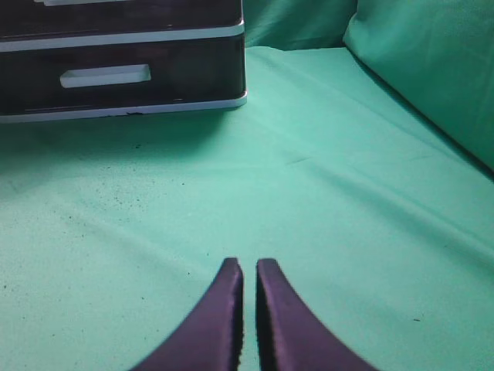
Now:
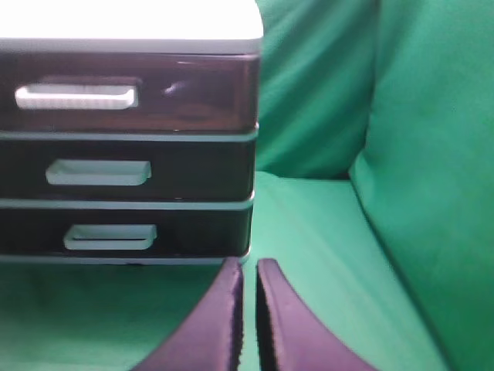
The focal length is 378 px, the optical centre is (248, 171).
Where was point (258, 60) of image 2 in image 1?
out of view
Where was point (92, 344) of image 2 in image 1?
[102, 169]
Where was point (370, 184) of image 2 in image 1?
[364, 37]
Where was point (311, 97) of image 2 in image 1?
out of view
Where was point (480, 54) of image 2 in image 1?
out of view
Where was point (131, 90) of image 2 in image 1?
out of view
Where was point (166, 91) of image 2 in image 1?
out of view
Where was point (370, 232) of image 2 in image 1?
[369, 76]
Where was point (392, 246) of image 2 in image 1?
[391, 75]
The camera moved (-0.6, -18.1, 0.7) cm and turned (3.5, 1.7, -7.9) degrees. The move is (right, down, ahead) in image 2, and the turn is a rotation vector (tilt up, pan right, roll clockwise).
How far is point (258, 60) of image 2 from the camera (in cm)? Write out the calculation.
Match in image 1: out of view, so can't triangulate
Estimated depth ≈ 36.3 cm
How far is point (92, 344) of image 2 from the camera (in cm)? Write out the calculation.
Match in image 1: (102, 169)
Lens distortion: small
Corrected for the turn = (102, 169) rotated by (-3.5, -1.7, 7.9) degrees = (89, 171)
Shift in y = 171 - 344 = -173 px
Pixels from centre = 171 - 171 = 0 px
Depth = (focal length * move down - pixels from centre * move ahead) / shift = (378 * (-18.1) - 0 * 0.7) / (-173) = (-6841.8 - 0) / (-173) = -6841.8 / (-173) = 39.5 cm
